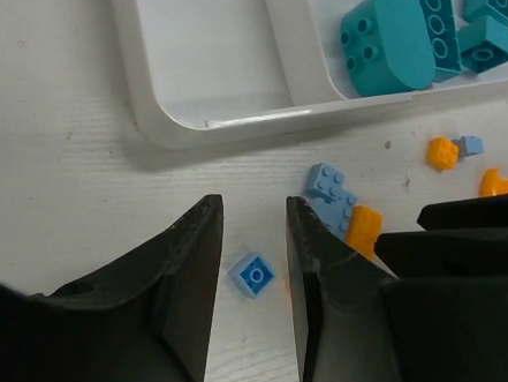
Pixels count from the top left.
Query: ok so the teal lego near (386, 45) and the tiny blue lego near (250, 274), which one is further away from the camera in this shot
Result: The teal lego.
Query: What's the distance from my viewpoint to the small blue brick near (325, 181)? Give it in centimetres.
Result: 24.1 centimetres.
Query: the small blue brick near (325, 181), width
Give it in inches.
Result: 0.8 inches.
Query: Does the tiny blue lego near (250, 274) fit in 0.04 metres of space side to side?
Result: Yep.
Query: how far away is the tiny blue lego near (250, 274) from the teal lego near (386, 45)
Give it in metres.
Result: 0.139 metres.
